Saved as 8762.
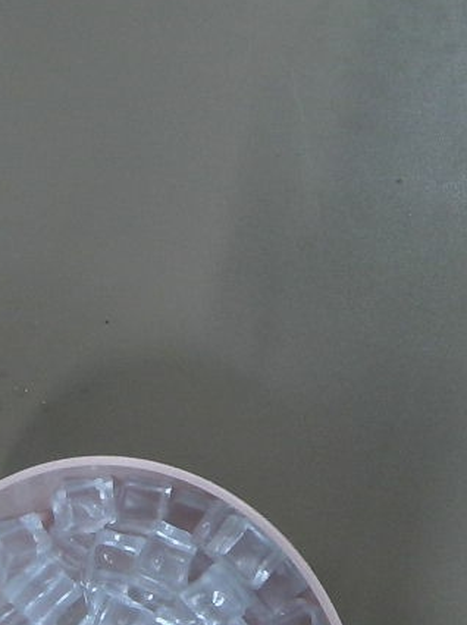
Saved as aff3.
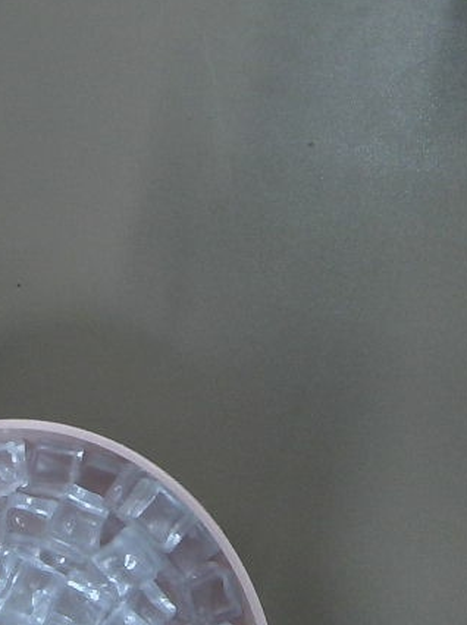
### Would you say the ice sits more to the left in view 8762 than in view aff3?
no

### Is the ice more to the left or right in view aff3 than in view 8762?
left

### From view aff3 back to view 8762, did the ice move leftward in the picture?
no

